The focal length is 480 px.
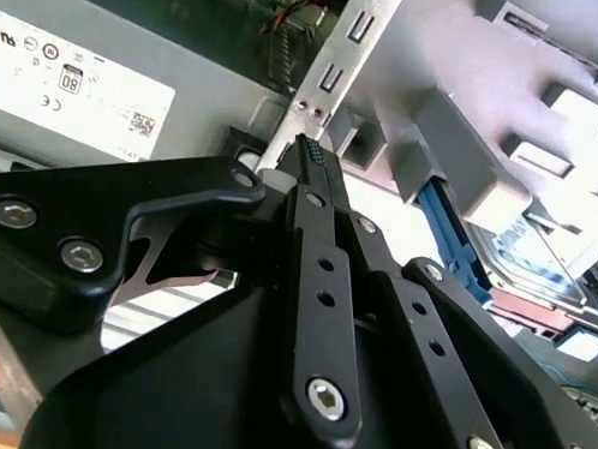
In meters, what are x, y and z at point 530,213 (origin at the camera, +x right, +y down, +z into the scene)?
(0.180, -0.009, 0.379)

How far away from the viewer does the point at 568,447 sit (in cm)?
8.1

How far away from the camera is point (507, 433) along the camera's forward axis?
0.092 metres

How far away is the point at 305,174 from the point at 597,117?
1.073 ft

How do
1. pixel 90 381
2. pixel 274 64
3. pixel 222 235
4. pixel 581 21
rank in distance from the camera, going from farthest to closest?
pixel 581 21
pixel 274 64
pixel 222 235
pixel 90 381

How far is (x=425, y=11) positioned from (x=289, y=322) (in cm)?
31.2

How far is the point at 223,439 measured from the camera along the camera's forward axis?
0.201 feet

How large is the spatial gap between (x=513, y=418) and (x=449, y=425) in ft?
0.096

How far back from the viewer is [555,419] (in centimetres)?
8.5

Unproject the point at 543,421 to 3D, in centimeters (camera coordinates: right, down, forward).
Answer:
(4.2, 3.4, 8.5)

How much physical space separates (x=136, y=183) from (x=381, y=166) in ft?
1.062

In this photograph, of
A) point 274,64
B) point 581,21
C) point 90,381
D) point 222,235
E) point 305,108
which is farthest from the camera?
point 581,21

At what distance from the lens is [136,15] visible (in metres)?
0.190

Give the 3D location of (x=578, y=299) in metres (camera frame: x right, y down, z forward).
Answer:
(0.175, 0.047, 0.309)

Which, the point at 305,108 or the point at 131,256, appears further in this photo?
the point at 305,108

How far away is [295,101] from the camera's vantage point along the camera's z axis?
19.0cm

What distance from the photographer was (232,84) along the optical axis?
19.7 centimetres

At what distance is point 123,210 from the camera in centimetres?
8.4

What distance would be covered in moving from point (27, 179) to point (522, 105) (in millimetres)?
369

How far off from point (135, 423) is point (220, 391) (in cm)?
1.3

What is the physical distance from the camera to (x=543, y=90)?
1.182 feet

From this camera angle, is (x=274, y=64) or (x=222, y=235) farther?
(x=274, y=64)

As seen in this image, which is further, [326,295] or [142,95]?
[142,95]
